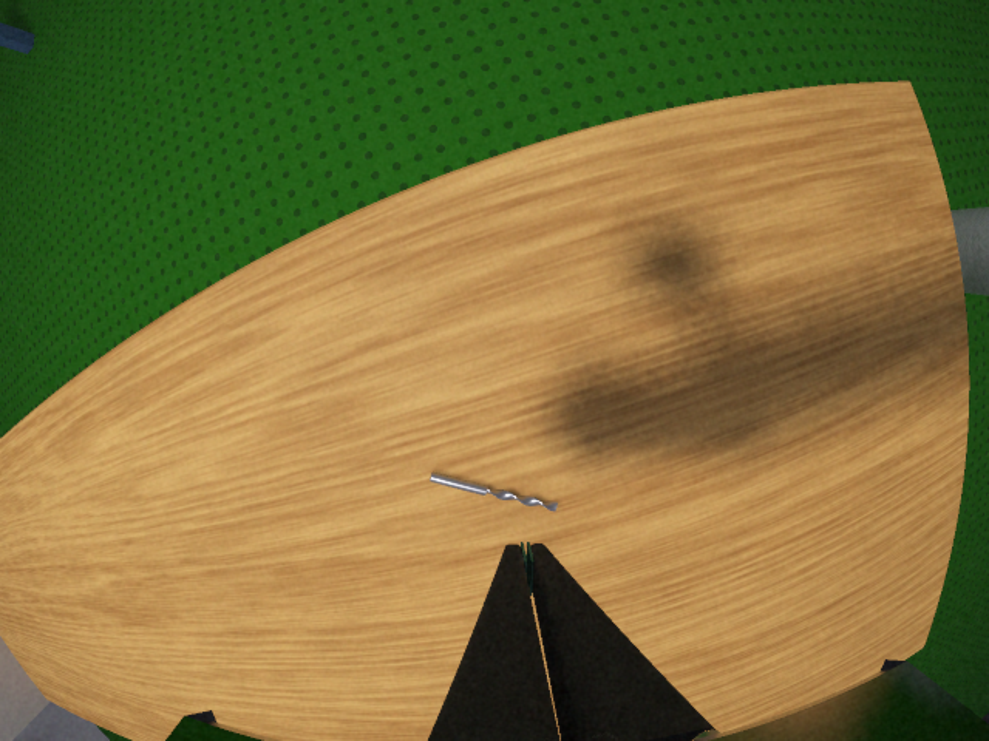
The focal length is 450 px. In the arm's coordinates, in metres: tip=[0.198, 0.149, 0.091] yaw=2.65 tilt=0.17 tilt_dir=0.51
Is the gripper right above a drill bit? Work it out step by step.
Drill bit: pixel (486, 491)
Where the gripper would land: (526, 442)
Error right in the picture ≈ -0.022 m
Error up in the picture ≈ -0.029 m
Picture right, in the arm's axes = (cos(yaw), sin(yaw)) = (cos(2.65), sin(2.65)) = (-0.882, 0.472)
Picture up, in the arm's axes = (-sin(yaw), cos(yaw)) = (-0.472, -0.882)
Move = error right × picture right + error up × picture up = -0.022 × (-0.882, 0.472) + (-0.029) × (-0.472, -0.882) = (0.033, 0.015) m
Goal = tip + move = (0.198, 0.149) + (0.033, 0.015) = (0.231, 0.164) m
Distance to move = √(0.033² + 0.015²) = 0.036 m
Lined up (within 0.02 m)? 0.036 ≥ 0.02, so no
